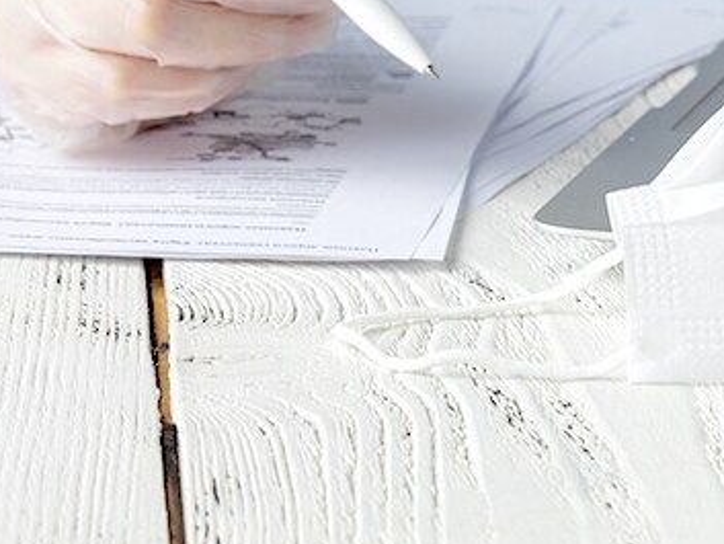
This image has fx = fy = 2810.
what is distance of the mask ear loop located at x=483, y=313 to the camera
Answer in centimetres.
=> 68 centimetres
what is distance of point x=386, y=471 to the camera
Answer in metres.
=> 0.60 metres
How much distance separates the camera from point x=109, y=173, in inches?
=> 30 inches
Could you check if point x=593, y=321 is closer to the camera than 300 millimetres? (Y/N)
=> N
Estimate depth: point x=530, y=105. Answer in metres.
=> 0.84 metres
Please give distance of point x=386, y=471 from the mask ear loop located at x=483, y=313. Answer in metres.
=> 0.08 metres
